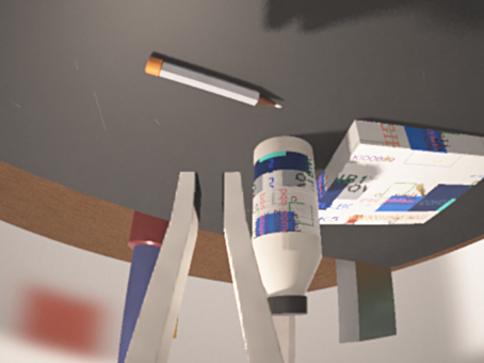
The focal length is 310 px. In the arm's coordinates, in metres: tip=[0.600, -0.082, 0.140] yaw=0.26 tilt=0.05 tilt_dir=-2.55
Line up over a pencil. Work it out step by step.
Pencil: pixel (207, 82)
Going straight down, the gripper lands at: (224, 51)
Offset right in the image ≈ -0.011 m
Offset up in the image ≈ -0.019 m
Image right, in the arm's axes = (cos(yaw), sin(yaw)) = (cos(0.26), sin(0.26)) = (0.966, 0.257)
Image up, in the arm's axes = (-sin(yaw), cos(yaw)) = (-0.257, 0.966)
Move = offset right × image right + offset up × image up = -0.011 × (0.966, 0.257) + (-0.019) × (-0.257, 0.966) = (-0.006, -0.021) m
Target = tip + move = (0.600, -0.082) + (-0.006, -0.021) = (0.594, -0.103) m
Length of the move = √((-0.006)² + (-0.021)²) = 0.022 m
Lined up before the move (within 0.02 m)? 0.022 ≥ 0.02, so no
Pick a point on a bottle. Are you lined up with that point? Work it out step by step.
Bottle: pixel (286, 222)
Going straight down, the gripper lands at: (224, 51)
Offset right in the image ≈ 0.046 m
Offset up in the image ≈ -0.086 m
Image right, in the arm's axes = (cos(yaw), sin(yaw)) = (cos(0.26), sin(0.26)) = (0.966, 0.257)
Image up, in the arm's axes = (-sin(yaw), cos(yaw)) = (-0.257, 0.966)
Move = offset right × image right + offset up × image up = 0.046 × (0.966, 0.257) + (-0.086) × (-0.257, 0.966) = (0.067, -0.071) m
Target = tip + move = (0.600, -0.082) + (0.067, -0.071) = (0.667, -0.153) m
Length of the move = √(0.067² + (-0.071)²) = 0.098 m
Lined up (within 0.02 m)? 0.098 ≥ 0.02, so no
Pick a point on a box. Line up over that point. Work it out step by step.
Box: pixel (394, 170)
Going straight down, the gripper lands at: (224, 51)
Offset right in the image ≈ 0.150 m
Offset up in the image ≈ -0.097 m
Image right, in the arm's axes = (cos(yaw), sin(yaw)) = (cos(0.26), sin(0.26)) = (0.966, 0.257)
Image up, in the arm's axes = (-sin(yaw), cos(yaw)) = (-0.257, 0.966)
Move = offset right × image right + offset up × image up = 0.150 × (0.966, 0.257) + (-0.097) × (-0.257, 0.966) = (0.170, -0.055) m
Target = tip + move = (0.600, -0.082) + (0.170, -0.055) = (0.770, -0.137) m
Length of the move = √(0.170² + (-0.055)²) = 0.179 m
Lined up before the move (within 0.02 m)? 0.179 ≥ 0.02, so no
